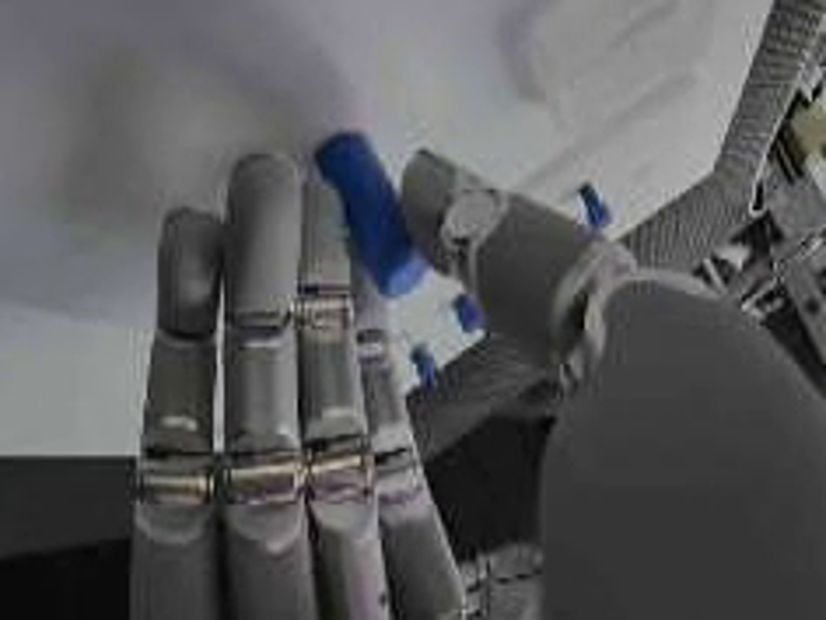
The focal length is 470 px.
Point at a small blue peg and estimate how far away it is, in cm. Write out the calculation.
Position in the image: (365, 204)
Opposite edges: (337, 133), (404, 291)
Span in the image = √((404 − 337)² + (291 − 133)²) = 172 px
Actual span ≈ 4.1 cm
Distance from the camera = focal length × actual span / span in the image = 470 × 4.1 / 172 = 11.2 cm
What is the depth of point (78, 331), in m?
0.127
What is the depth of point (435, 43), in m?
0.125
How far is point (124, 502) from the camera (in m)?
0.266
